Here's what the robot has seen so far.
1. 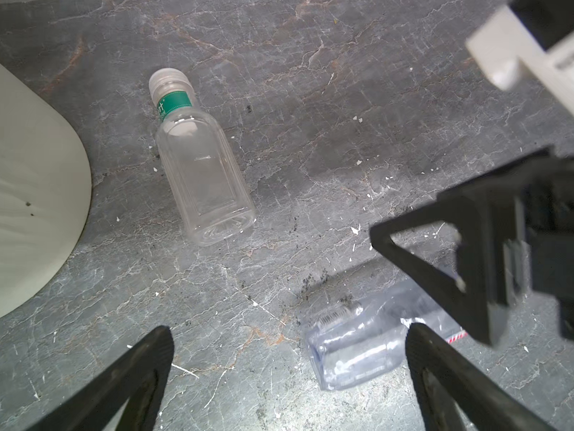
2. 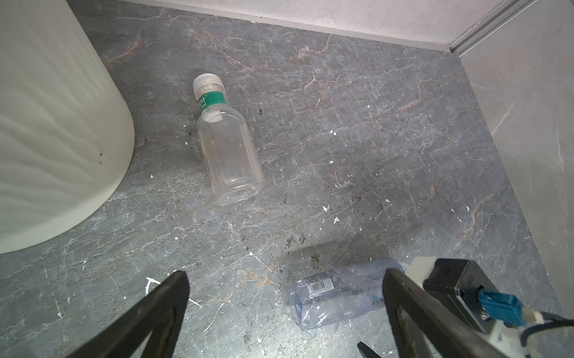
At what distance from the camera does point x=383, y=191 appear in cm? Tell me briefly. The camera is separated from point x=383, y=191 by 36.1cm.
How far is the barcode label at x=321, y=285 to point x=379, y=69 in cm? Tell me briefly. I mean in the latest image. Straight-line distance, the barcode label at x=321, y=285 to point x=379, y=69: 42.3cm.
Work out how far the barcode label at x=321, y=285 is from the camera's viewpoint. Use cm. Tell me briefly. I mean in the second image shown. The camera sees the barcode label at x=321, y=285 at a depth of 24.1cm.
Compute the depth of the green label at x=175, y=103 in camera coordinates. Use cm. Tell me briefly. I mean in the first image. Along the camera's viewing axis, the green label at x=175, y=103 is 22.3cm out.
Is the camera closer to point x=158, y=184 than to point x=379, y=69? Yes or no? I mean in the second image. yes
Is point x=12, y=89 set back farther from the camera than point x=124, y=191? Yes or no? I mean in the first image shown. no
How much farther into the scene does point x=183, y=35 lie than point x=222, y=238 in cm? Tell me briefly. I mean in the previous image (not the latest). The difference in camera distance, point x=183, y=35 minus point x=222, y=238, is 4.6cm.
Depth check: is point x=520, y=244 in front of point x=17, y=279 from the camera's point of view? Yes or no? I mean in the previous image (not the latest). yes
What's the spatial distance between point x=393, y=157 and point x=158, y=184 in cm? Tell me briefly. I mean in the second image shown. The direct distance between point x=393, y=157 and point x=158, y=184 works out to 39.5cm.
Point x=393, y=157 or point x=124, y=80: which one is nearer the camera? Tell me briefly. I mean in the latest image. Comparing point x=393, y=157 with point x=124, y=80, the nearer to the camera is point x=124, y=80.
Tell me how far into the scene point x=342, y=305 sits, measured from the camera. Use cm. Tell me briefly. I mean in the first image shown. The depth of point x=342, y=305 is 25.2cm.
